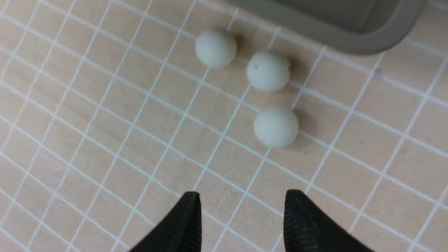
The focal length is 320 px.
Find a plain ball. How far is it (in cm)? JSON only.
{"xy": [275, 123], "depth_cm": 27.0}
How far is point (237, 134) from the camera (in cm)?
31.6
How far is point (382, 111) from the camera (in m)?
0.28
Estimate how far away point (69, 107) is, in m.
0.37
